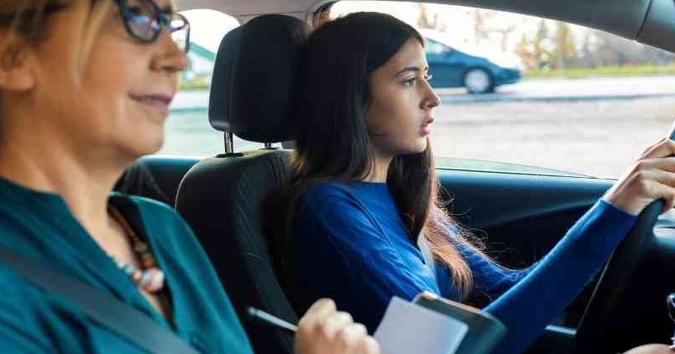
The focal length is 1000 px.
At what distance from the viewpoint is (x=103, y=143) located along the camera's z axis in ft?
3.74

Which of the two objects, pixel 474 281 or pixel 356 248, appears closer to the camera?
pixel 356 248

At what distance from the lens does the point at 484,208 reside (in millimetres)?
2842

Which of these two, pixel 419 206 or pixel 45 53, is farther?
pixel 419 206

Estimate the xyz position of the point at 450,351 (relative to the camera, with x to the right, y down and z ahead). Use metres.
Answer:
(0.13, 0.19, 1.11)

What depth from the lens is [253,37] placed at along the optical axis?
2.11 meters

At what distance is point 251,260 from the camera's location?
2024 mm

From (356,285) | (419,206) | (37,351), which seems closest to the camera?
(37,351)

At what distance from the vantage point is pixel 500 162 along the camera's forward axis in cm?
299

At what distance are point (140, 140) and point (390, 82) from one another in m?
1.00

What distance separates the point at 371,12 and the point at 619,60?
20.9 ft

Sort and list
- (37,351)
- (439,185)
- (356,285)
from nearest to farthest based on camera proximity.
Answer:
(37,351), (356,285), (439,185)

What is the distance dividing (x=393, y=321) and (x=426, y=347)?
0.07 m

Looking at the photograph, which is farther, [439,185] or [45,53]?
[439,185]

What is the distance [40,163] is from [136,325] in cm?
21

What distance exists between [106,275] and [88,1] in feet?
1.00

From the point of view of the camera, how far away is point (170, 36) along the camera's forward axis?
4.00ft

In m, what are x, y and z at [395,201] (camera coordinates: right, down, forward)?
(0.13, 0.06, 2.27)

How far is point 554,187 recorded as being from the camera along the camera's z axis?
2.81 meters

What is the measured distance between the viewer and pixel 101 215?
1.24 m

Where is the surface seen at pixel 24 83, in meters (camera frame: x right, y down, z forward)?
(-0.34, -0.10, 1.11)

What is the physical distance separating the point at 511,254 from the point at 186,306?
5.47 feet

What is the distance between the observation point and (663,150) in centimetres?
185
